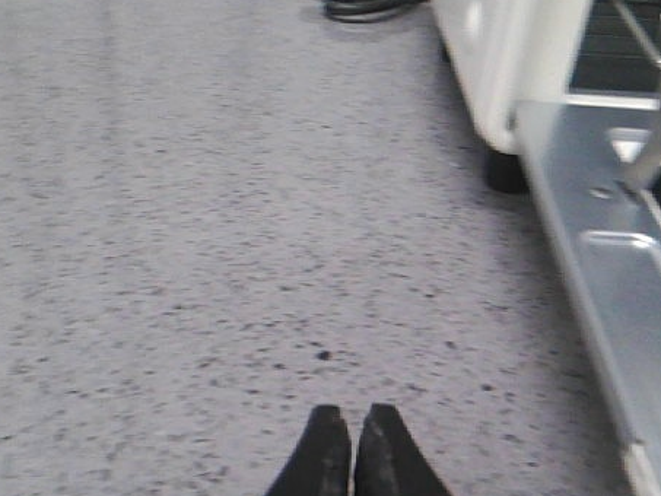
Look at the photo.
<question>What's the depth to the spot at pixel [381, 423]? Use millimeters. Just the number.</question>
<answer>103</answer>
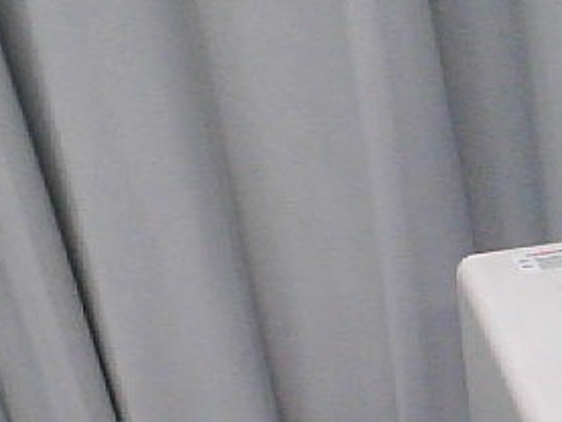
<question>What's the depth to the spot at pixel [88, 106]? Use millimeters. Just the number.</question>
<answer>601</answer>
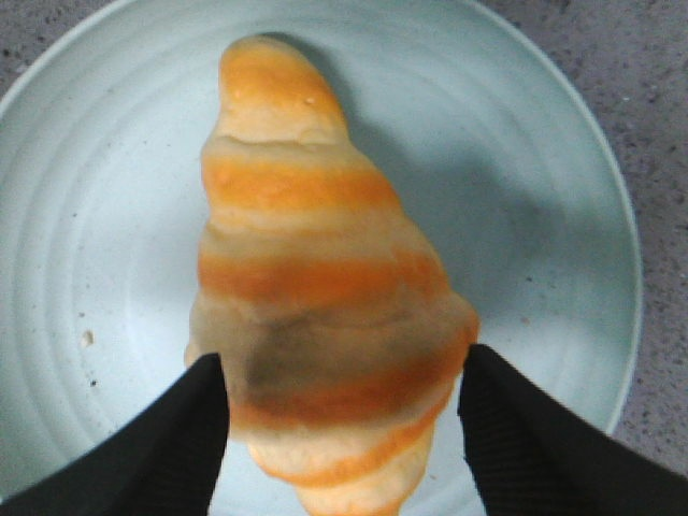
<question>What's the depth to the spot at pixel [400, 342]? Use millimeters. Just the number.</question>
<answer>133</answer>
